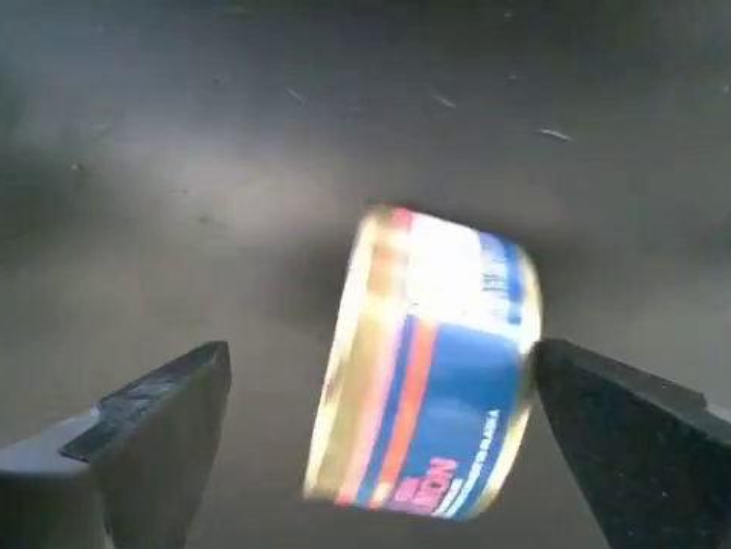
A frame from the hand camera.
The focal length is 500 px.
<question>how about the can at (433, 374), is it farther than 20 cm from the camera
True or false?</question>
<answer>false</answer>
<question>What's the spatial distance between the spot at (465, 290) and the can at (433, 374)? Measure in cm.</question>
<answer>2.0 cm</answer>
<question>Distance of the spot at (637, 101) from the lens? Measure in cm.</question>
<answer>17.5 cm</answer>
<question>From the camera, how far is the spot at (165, 459)? Measure in cm.</question>
<answer>7.3 cm</answer>
<question>Next, the distance between the spot at (549, 37) and the spot at (165, 459). Measure in cm.</question>
<answer>17.7 cm</answer>
